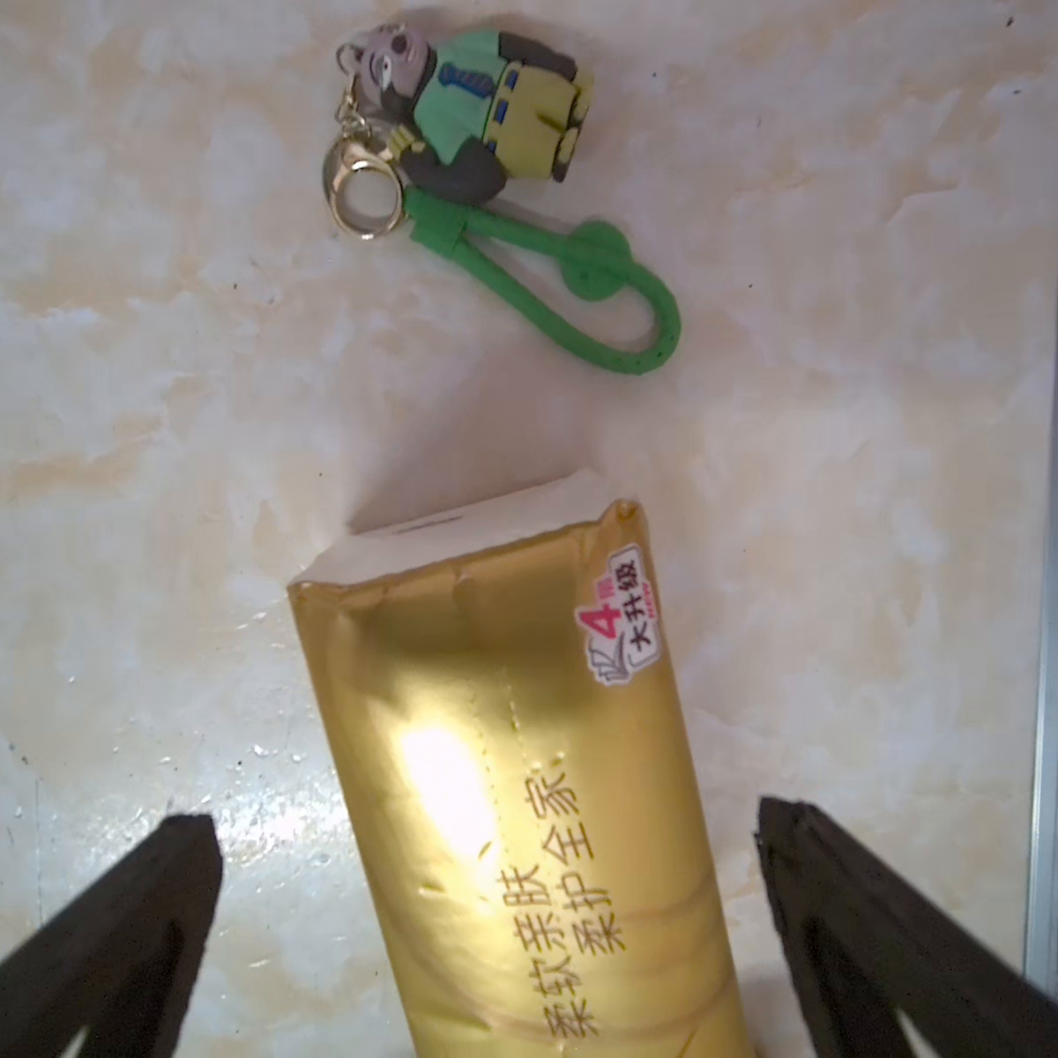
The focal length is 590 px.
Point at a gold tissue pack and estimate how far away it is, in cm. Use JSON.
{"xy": [504, 733], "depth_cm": 12.5}
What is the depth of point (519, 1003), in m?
0.13
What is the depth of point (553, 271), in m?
0.19
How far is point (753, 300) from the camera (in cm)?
19.9
